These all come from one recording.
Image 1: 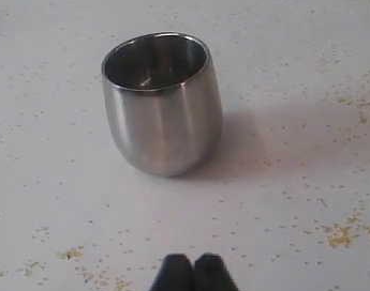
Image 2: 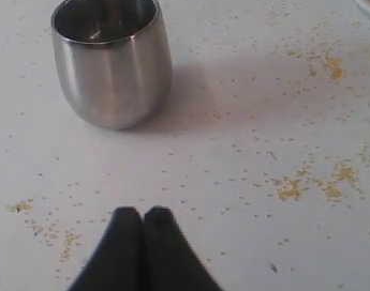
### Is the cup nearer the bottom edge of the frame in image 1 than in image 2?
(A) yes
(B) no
(A)

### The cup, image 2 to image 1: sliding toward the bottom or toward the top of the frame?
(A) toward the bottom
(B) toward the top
(A)

